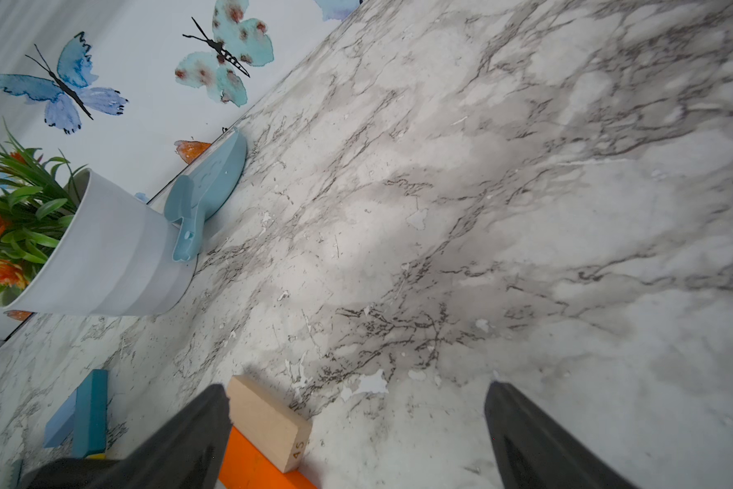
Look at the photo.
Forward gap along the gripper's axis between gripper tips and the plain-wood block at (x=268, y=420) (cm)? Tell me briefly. 5.3 centimetres from the fingertips.
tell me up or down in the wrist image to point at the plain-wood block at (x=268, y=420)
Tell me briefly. Down in the wrist-cam view.
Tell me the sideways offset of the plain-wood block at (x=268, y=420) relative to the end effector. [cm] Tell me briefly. Just about 5.6 centimetres left.
